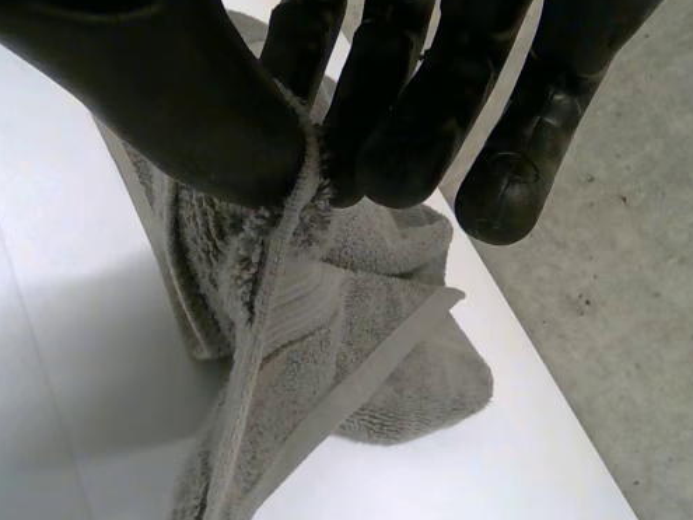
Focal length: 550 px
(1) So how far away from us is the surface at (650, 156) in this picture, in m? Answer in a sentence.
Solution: From the lens, the surface at (650, 156) is about 0.576 m away.
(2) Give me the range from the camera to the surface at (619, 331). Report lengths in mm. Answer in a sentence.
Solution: Looking through the camera, the surface at (619, 331) is about 601 mm away.
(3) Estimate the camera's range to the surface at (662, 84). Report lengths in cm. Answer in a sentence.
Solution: Looking through the camera, the surface at (662, 84) is about 56.6 cm away.
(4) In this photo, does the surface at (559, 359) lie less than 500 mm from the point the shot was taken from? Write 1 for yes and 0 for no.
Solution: 0
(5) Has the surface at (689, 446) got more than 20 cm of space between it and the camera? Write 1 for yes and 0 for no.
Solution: 1
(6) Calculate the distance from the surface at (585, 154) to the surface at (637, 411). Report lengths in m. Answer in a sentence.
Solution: The surface at (585, 154) and the surface at (637, 411) sit about 0.279 m from each other.
